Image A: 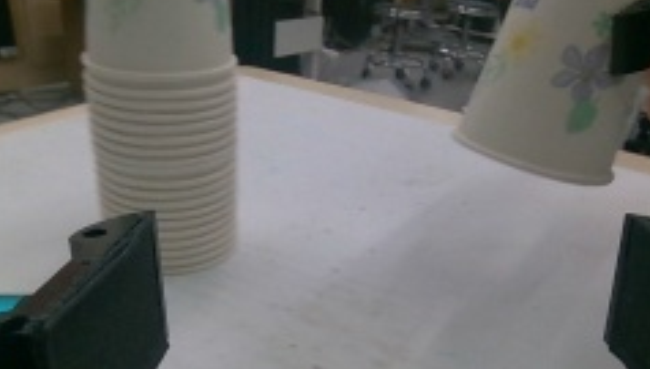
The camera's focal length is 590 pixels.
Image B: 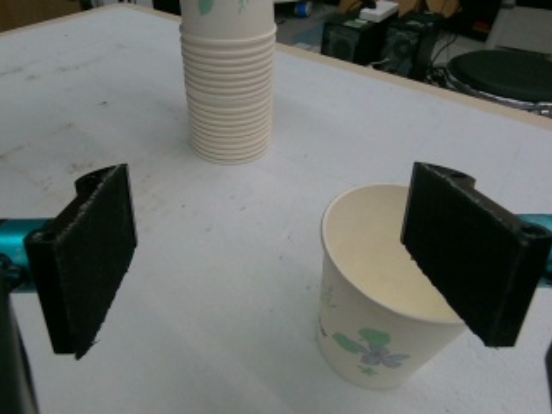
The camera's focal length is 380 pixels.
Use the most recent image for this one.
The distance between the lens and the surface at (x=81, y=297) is 3 inches.
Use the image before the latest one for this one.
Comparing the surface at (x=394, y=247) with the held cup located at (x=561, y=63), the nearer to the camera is the held cup located at (x=561, y=63).
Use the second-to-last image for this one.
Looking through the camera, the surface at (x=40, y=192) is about 15 inches away.
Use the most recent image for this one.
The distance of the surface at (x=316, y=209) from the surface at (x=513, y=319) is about 8 inches.
